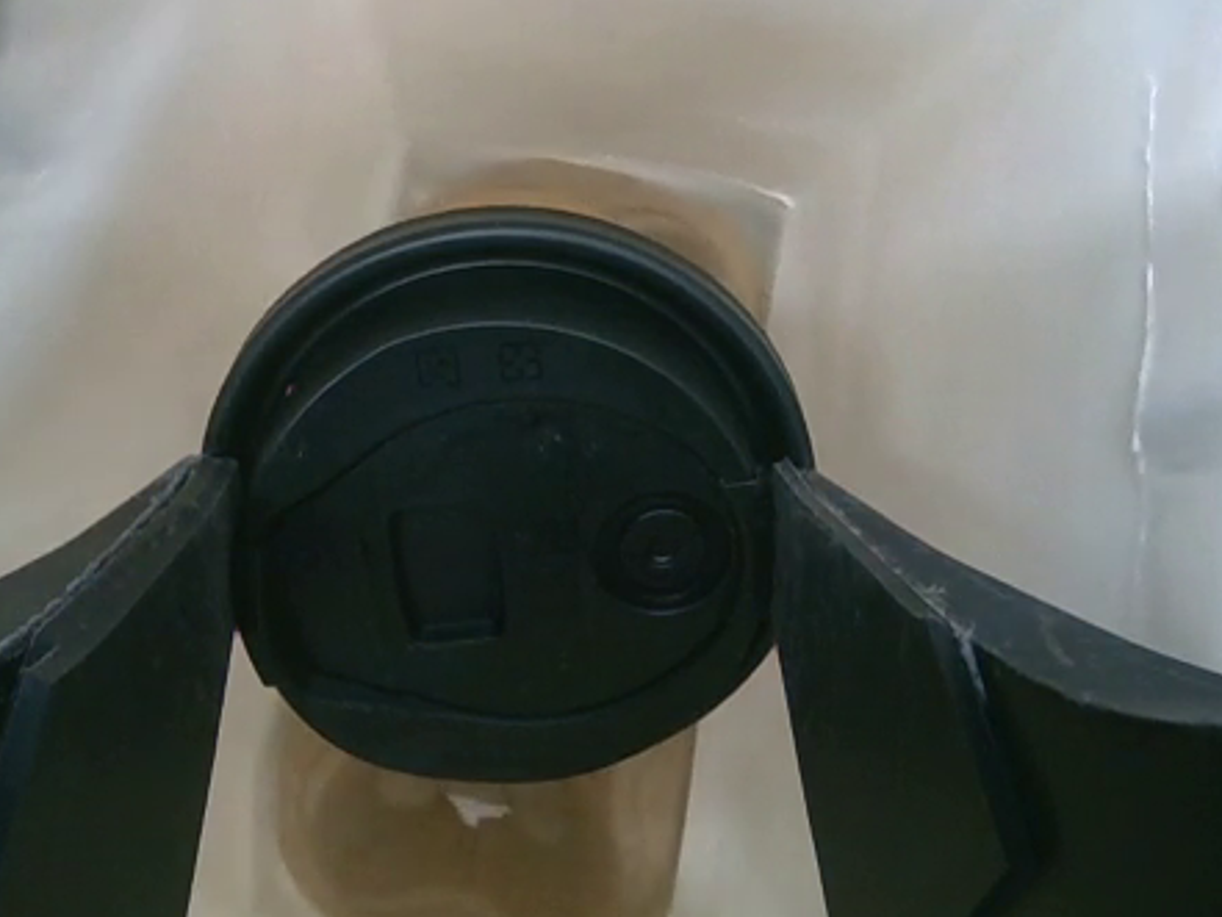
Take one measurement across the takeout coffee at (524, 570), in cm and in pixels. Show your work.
Actual size ≈ 7.9 cm
Opposite edges: (489, 215), (545, 780)
Size in the image = √((545 − 489)² + (780 − 215)²) = 568 px
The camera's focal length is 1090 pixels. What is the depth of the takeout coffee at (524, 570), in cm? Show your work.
Depth = focal length × actual size / size in the image = 1090 × 7.9 / 568 = 15.2 cm
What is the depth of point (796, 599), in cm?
13.3
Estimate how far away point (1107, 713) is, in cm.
6.6
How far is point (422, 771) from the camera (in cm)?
15.2
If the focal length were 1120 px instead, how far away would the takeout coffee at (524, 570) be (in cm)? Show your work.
Depth = focal length × actual size / size in the image = 1120 × 7.9 / 568 = 15.6 cm
